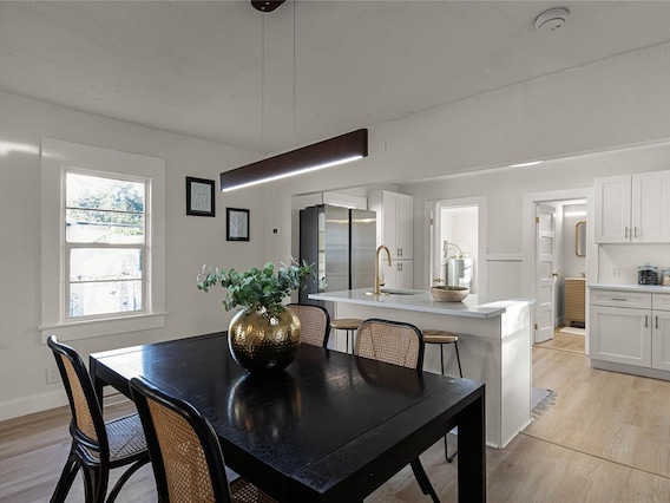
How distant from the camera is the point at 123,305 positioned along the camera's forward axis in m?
3.59

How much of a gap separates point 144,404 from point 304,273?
810mm

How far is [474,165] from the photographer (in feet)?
9.61

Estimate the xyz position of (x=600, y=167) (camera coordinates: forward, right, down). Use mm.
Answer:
(4581, 3139, -996)

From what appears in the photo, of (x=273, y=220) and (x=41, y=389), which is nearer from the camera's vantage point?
(x=41, y=389)

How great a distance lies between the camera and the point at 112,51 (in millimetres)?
2293

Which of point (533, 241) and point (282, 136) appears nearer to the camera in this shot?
point (282, 136)

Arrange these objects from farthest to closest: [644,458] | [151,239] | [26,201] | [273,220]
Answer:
[273,220] > [151,239] > [26,201] > [644,458]

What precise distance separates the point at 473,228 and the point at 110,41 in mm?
7077

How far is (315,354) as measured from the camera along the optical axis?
2.08 metres

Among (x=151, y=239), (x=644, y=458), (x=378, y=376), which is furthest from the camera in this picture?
(x=151, y=239)

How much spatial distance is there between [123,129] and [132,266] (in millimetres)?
1240

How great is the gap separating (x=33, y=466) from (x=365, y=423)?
2309mm

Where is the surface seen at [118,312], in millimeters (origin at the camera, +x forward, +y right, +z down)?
(3545, -1954, 548)

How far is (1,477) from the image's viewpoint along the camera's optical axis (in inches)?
87.6

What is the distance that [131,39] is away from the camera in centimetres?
218

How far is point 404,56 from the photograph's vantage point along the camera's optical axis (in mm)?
2342

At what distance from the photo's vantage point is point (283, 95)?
2.91 meters

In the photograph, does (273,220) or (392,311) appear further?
(273,220)

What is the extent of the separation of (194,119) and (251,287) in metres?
2.44

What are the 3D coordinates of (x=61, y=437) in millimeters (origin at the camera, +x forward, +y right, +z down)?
(2701, -1876, 1276)

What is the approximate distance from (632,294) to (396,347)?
11.1 feet

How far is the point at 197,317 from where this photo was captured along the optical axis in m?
4.06
